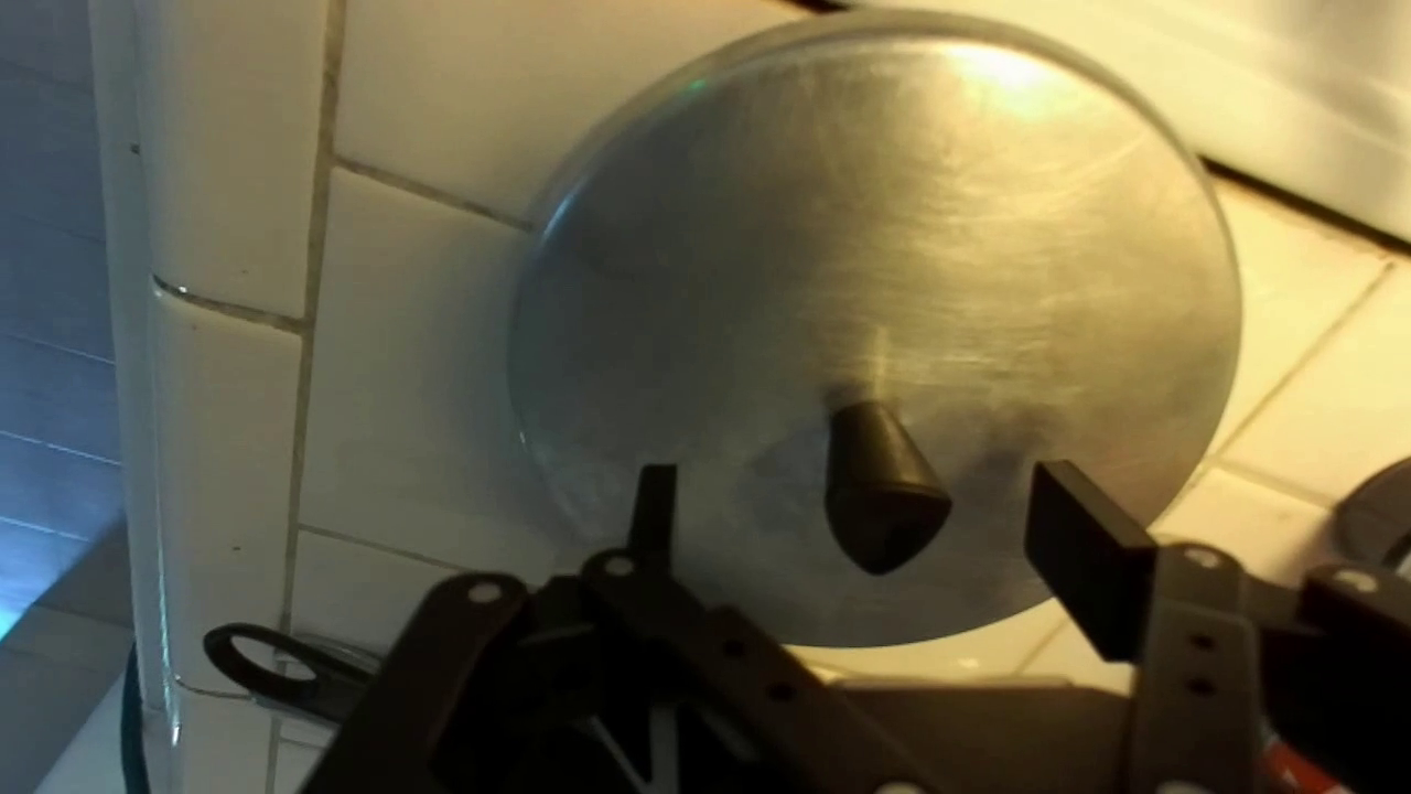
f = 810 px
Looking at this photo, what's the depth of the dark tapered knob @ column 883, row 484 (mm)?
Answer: 135 mm
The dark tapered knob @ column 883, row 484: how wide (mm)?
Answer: 20 mm
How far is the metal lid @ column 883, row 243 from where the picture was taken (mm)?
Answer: 146 mm
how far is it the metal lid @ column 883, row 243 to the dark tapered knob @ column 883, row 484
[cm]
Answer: 4.4 cm
